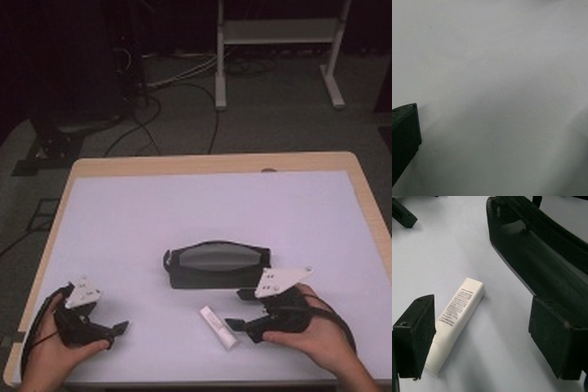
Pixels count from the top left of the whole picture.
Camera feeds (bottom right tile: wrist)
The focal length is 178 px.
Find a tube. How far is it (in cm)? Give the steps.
Pixel: (457, 318)
Edges: (425, 368), (476, 280)
Size in the image = sqrt((476 - 425)**2 + (368 - 280)**2) = 102 px
Actual size ~ 8.7 cm
Distance = focal length * actual size / size in the image = 178 * 8.7 / 102 = 15.2 cm
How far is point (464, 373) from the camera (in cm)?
14.1
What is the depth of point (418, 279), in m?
0.203
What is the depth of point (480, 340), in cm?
15.6
